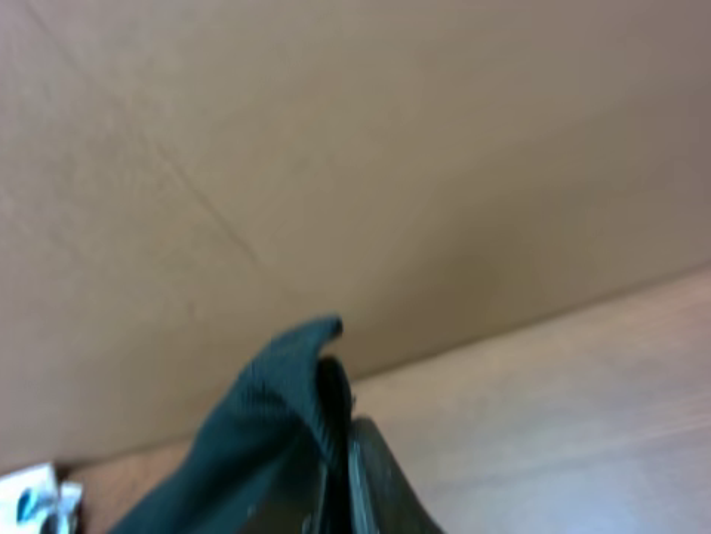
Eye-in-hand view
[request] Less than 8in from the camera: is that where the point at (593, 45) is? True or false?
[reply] false
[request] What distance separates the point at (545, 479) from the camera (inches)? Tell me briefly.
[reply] 20.1in from the camera.
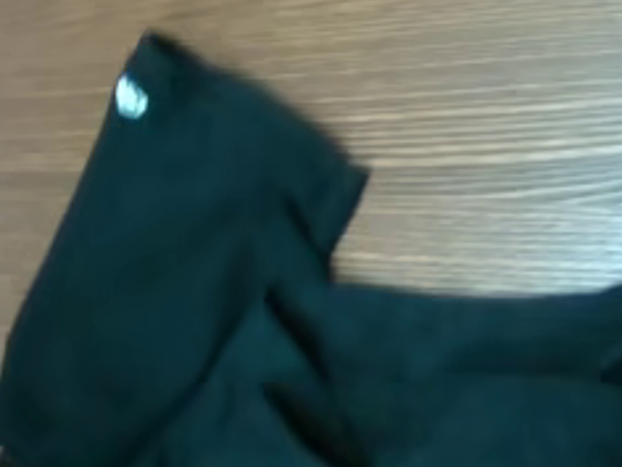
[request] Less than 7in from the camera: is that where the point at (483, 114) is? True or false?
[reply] false
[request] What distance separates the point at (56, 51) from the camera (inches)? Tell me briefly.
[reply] 19.5in from the camera.
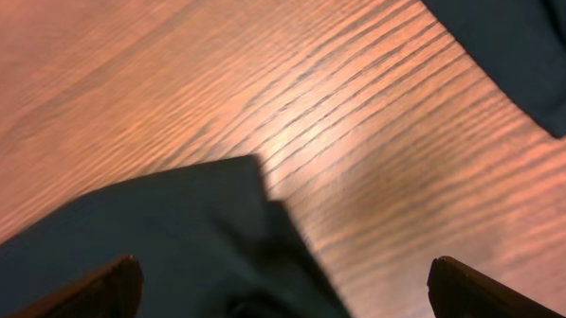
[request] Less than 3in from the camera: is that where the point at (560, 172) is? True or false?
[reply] false
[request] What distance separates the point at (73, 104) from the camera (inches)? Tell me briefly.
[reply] 10.2in from the camera.
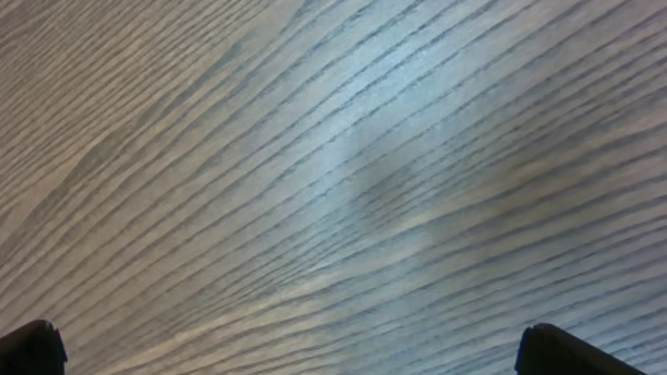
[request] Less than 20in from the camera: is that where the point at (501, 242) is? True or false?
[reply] true
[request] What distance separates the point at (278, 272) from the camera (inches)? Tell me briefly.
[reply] 10.2in from the camera.
